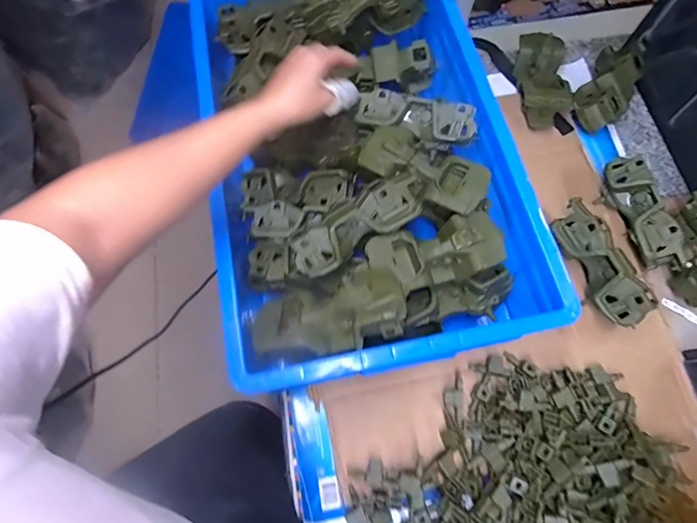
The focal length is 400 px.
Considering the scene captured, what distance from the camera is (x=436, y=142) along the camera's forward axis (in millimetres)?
577

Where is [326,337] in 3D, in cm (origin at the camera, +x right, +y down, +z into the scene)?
(-2.4, 8.5, 44.6)

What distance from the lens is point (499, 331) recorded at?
1.461 feet

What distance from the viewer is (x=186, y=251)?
1.352 m

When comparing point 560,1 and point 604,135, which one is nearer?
point 604,135

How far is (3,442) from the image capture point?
0.172 m

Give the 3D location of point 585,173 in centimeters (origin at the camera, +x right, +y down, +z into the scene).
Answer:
(40.8, -15.2, 68.3)

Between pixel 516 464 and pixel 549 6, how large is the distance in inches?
65.62

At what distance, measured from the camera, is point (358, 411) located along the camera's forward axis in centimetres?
56.1

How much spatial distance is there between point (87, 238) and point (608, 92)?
754mm

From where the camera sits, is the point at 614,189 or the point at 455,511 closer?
the point at 455,511

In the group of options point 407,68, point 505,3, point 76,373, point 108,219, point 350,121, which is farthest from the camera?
point 505,3

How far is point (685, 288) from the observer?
0.565 meters

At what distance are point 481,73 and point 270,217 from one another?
36.7 centimetres

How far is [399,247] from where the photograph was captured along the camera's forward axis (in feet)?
1.712

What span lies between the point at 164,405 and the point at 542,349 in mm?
1144

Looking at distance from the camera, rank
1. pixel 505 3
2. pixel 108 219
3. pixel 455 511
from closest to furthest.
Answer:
1. pixel 108 219
2. pixel 455 511
3. pixel 505 3

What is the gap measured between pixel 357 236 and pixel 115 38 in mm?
1660

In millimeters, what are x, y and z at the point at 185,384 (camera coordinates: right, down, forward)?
(-524, 394, 1279)

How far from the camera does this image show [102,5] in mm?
1442

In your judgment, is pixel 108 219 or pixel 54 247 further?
pixel 108 219

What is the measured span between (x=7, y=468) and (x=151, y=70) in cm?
175.4

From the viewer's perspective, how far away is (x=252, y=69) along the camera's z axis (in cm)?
57.1
